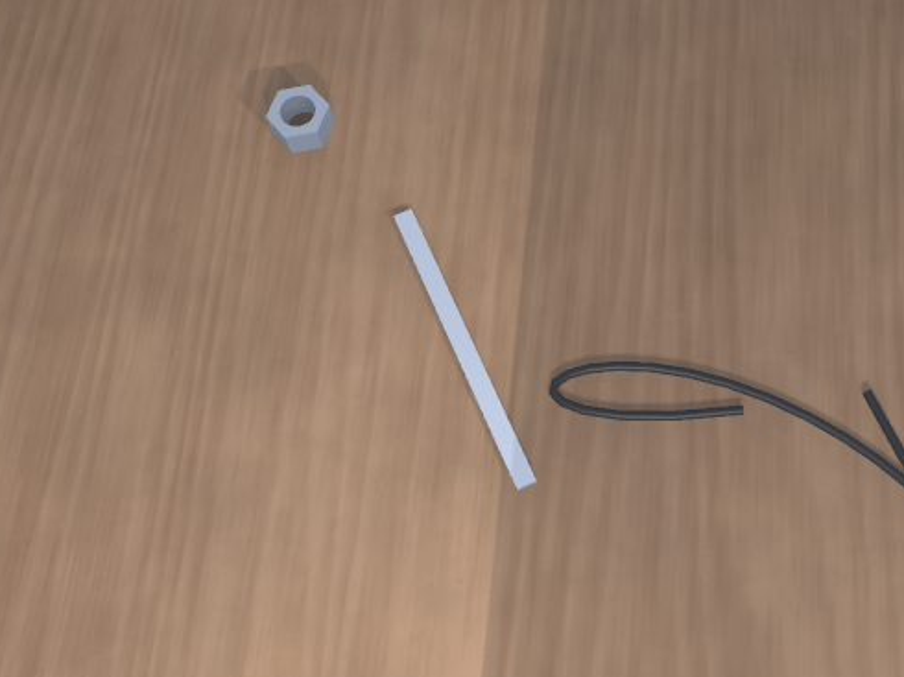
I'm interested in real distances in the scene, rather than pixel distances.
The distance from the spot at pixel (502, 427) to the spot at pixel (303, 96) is 22.8 cm.
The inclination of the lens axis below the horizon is 68°.
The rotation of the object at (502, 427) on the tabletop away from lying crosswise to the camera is 67°.
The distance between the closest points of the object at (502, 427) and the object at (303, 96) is 6.5 cm.
